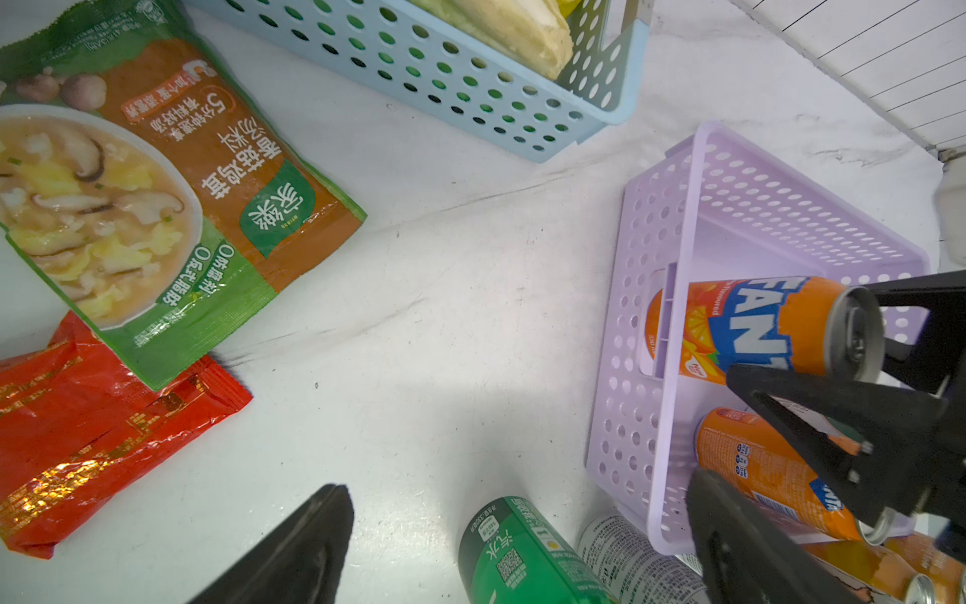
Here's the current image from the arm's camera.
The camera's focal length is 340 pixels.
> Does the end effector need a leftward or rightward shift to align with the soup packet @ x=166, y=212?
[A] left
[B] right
[A]
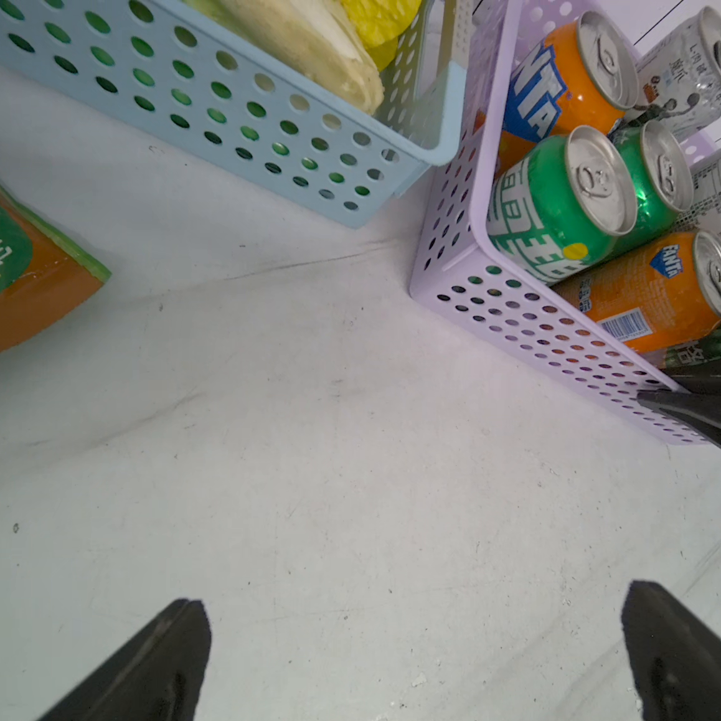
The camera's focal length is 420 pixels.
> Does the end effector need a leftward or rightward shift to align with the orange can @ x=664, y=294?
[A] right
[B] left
[A]
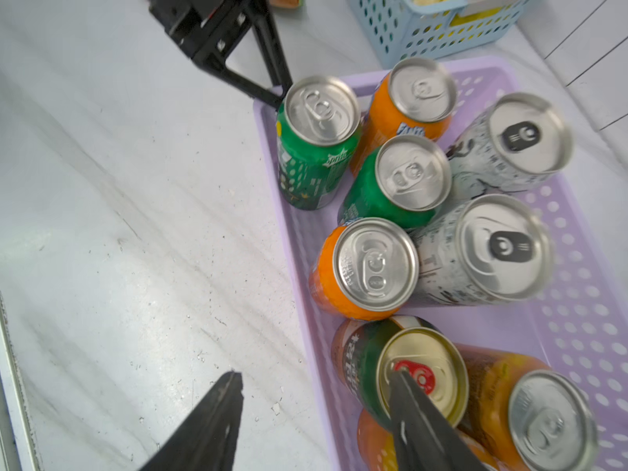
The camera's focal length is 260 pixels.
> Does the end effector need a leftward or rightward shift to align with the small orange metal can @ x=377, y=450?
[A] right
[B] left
[A]
